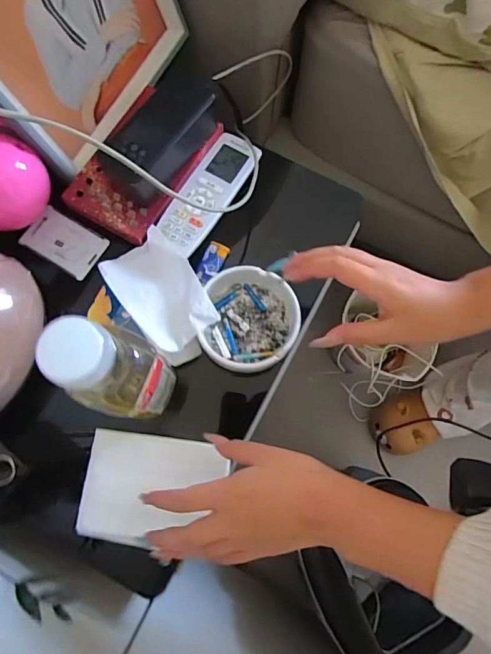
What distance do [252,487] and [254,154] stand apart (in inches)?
13.70

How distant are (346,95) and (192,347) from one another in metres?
0.43

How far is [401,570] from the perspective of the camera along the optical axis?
25.9 cm

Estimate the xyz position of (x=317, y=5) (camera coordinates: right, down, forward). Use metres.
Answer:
(0.087, -0.390, 0.526)

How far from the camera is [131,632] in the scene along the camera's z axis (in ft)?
1.34

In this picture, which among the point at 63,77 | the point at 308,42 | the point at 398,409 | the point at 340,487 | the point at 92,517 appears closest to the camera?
the point at 340,487

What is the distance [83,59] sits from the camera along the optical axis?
0.45 m

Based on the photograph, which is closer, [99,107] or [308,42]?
[99,107]

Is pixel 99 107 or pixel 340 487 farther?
pixel 99 107

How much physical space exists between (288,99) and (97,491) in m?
0.62

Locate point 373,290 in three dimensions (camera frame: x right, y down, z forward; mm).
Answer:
(98, -28, 332)

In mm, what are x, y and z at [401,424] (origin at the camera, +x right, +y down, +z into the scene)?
(300, 188, 836)

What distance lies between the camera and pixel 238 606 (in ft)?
1.90

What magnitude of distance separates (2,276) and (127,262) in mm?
118

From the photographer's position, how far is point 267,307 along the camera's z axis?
0.45m

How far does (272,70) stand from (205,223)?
0.24 meters

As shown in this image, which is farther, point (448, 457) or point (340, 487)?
point (448, 457)

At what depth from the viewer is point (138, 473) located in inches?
15.85

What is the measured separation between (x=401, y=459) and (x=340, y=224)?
500 millimetres

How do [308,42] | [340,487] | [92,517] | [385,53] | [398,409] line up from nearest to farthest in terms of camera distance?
[340,487] < [92,517] < [385,53] < [308,42] < [398,409]

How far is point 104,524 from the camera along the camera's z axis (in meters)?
0.39

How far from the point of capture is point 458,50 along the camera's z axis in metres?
0.49

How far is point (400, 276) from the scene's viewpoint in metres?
0.33
